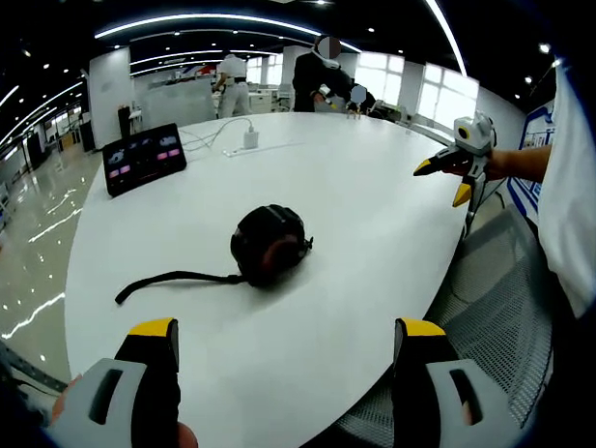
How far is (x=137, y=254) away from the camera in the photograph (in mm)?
243

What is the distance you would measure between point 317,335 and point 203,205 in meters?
0.296

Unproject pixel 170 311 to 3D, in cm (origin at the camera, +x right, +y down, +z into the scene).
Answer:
(-14.9, 10.1, 18.8)

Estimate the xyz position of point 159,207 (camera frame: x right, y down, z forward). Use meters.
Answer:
(-0.273, -0.034, 0.336)

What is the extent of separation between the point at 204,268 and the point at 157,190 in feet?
0.912

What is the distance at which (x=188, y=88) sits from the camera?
33.38 inches

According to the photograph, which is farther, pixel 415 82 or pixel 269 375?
pixel 415 82

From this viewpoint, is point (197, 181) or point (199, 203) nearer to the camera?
point (199, 203)

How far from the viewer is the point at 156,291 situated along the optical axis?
0.203 meters

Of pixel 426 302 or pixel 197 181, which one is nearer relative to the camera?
pixel 426 302

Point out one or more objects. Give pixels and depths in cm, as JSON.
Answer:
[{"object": "dark tablet", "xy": [145, 155], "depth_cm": 39.2}]

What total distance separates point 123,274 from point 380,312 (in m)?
0.362

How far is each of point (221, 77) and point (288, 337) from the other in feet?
10.513

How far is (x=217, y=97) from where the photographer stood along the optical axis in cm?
257.7

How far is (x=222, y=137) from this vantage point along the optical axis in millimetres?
690

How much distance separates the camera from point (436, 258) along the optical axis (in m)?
0.298

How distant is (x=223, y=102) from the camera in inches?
98.26

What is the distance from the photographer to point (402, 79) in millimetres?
3693
